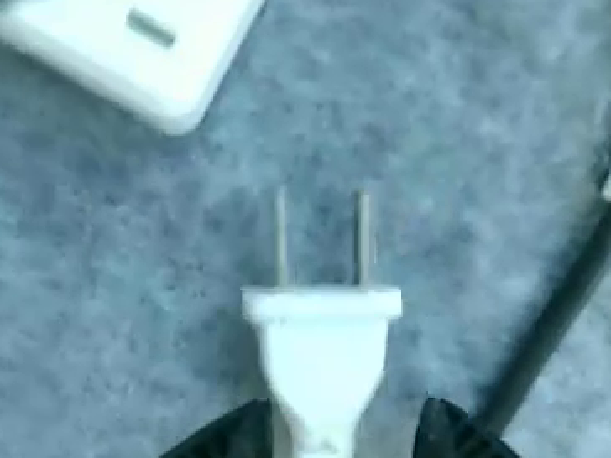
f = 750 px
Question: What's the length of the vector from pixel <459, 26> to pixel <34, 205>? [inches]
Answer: 2.8

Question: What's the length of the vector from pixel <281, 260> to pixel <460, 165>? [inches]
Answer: 1.3

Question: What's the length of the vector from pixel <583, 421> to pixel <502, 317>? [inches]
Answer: 0.9

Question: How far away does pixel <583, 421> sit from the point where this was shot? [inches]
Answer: 5.0

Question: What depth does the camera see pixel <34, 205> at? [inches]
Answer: 4.8

